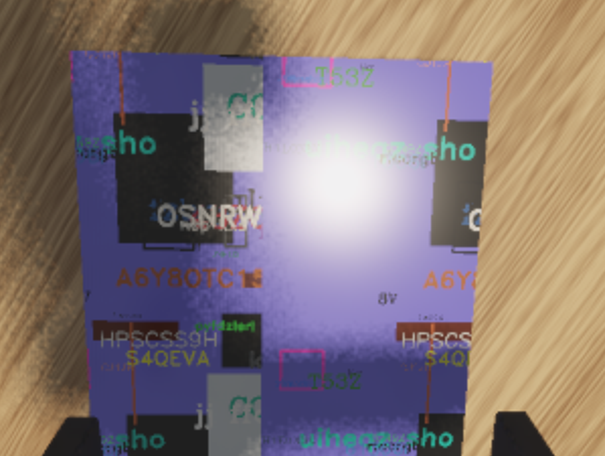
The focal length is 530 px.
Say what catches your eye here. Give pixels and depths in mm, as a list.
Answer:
- book [278,315]: 178 mm

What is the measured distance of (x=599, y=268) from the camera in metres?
0.20

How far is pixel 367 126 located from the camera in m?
0.17

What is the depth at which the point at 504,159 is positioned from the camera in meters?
0.20

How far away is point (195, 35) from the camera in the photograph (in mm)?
184

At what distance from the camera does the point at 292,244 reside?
6.82 inches

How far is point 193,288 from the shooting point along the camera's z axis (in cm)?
17.5
